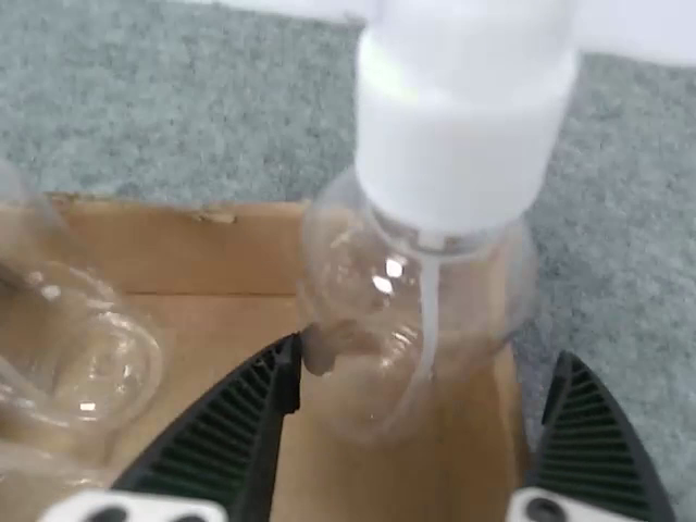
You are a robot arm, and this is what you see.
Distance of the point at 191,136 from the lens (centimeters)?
It's roughly 21.2 cm from the lens.

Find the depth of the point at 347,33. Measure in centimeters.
It's about 24.2 cm away.

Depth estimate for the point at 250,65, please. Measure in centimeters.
About 22.8 cm from the camera.

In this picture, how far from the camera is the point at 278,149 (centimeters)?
20.7 cm, roughly.

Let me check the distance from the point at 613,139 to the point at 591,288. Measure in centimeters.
Roughly 7.4 cm in a straight line.

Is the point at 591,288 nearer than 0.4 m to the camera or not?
Yes.

